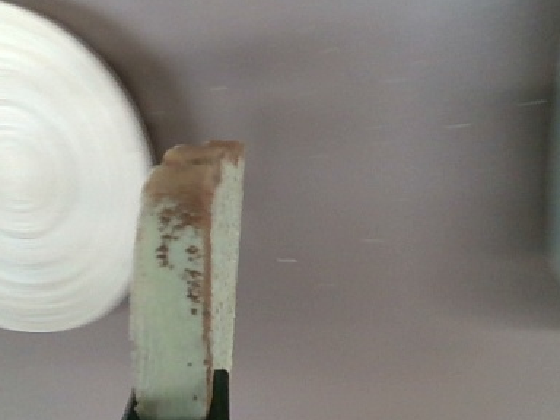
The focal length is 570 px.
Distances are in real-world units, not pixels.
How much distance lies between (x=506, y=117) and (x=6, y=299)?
461mm

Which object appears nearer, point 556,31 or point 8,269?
point 556,31

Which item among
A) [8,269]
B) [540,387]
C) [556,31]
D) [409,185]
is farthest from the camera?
[8,269]

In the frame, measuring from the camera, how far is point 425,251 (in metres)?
0.46

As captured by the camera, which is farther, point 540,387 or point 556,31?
point 540,387

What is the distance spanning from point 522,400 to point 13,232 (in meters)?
0.47

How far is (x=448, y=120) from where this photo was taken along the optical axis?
0.42 metres

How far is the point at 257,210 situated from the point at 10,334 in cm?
31.5

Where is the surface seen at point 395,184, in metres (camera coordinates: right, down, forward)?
(0.087, -0.020, 0.444)

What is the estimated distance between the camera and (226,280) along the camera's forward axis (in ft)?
0.59

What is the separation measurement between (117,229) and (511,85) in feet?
1.04

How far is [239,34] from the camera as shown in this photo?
42.5 cm

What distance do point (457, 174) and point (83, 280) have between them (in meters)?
0.33

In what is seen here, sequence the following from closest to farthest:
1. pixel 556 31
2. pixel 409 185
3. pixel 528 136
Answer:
pixel 556 31 < pixel 528 136 < pixel 409 185

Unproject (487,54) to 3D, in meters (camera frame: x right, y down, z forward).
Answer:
(0.141, -0.107, 0.400)

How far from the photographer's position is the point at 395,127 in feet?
1.41

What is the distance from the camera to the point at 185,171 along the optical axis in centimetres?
12.8

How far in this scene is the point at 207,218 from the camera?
0.11 m

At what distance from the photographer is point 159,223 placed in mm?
111

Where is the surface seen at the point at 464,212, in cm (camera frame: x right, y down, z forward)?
(13.7, 0.1, 44.2)

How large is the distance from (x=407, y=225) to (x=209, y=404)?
13.38 inches

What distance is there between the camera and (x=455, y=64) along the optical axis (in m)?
0.41

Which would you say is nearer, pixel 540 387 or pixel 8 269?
pixel 540 387
